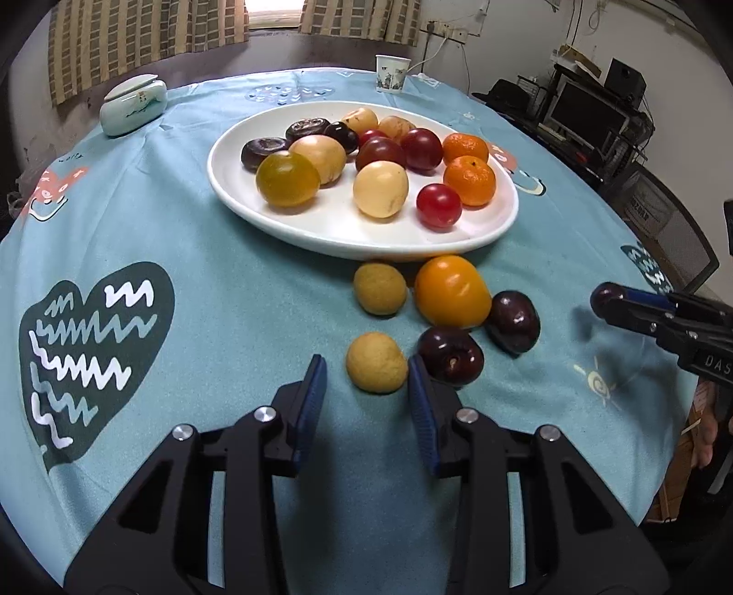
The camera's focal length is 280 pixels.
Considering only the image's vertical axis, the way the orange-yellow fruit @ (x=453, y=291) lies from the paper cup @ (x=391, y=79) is down.
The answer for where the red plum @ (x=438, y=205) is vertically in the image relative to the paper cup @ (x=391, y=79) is down.
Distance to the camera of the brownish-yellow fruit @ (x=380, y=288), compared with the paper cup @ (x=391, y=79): closer.
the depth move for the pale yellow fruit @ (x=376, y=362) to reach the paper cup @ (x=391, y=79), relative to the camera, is farther
